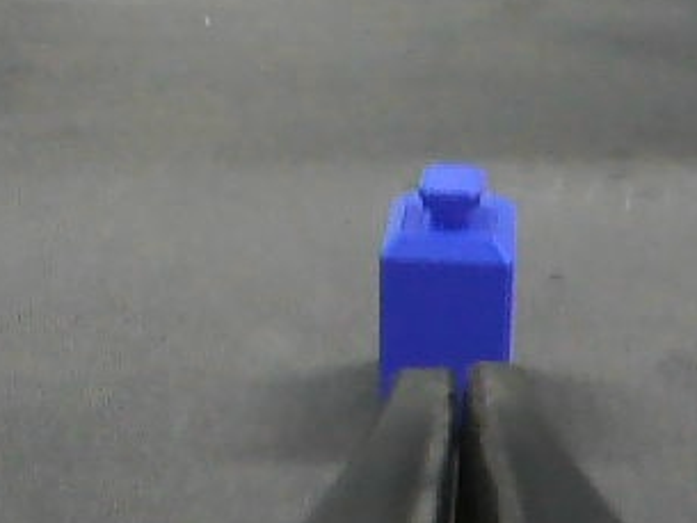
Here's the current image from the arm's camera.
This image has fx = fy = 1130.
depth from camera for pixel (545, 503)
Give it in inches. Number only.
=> 3.8
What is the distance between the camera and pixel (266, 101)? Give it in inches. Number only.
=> 28.4
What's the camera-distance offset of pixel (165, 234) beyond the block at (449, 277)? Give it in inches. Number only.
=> 7.0
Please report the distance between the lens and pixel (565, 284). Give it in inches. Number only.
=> 20.2
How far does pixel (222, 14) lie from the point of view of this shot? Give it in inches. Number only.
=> 34.8
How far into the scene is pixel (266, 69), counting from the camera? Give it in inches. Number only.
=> 30.4
